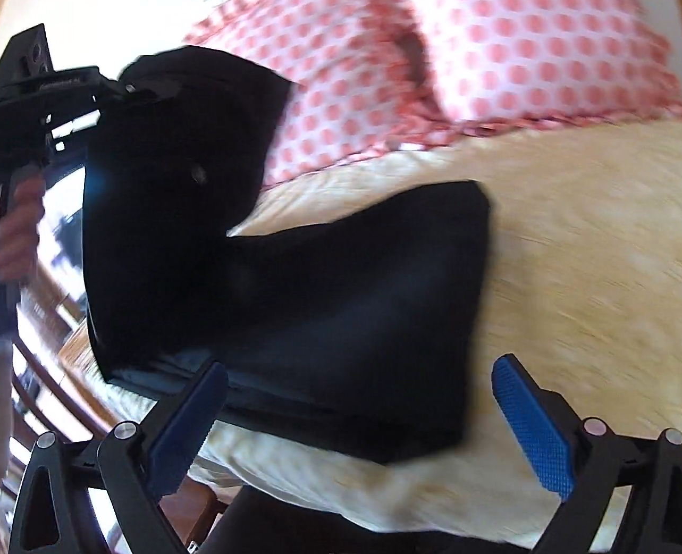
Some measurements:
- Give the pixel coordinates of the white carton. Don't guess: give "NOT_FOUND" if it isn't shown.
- NOT_FOUND
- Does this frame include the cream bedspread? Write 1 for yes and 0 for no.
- 1
